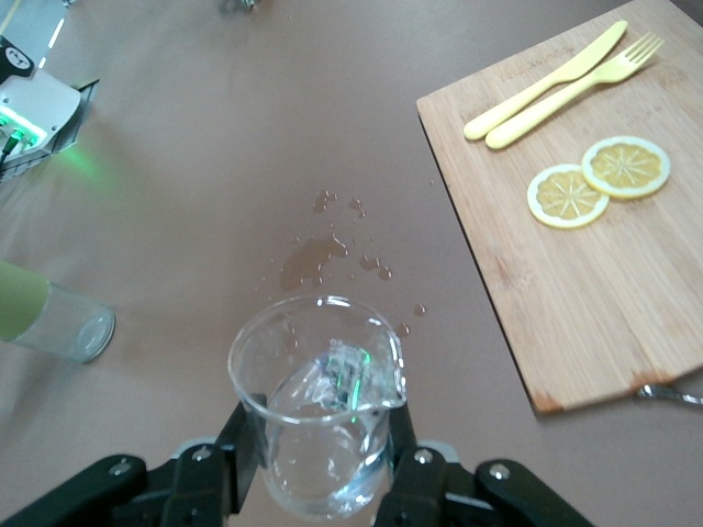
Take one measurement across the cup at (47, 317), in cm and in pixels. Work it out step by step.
Real span ≈ 6.9 cm
Opposite edges: (36, 349), (60, 286)
Span in pixels = sqrt((60 - 36)^2 + (349 - 286)^2) = 67 px
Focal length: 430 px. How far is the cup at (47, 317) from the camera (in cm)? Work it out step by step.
Depth = focal length * real span / span in pixels = 430 * 6.9 / 67 = 44.3 cm
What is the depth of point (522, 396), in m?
0.294
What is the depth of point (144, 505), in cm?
10.3
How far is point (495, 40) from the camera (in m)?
0.467
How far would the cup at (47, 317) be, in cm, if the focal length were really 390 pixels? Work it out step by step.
Depth = focal length * real span / span in pixels = 390 * 6.9 / 67 = 40.2 cm
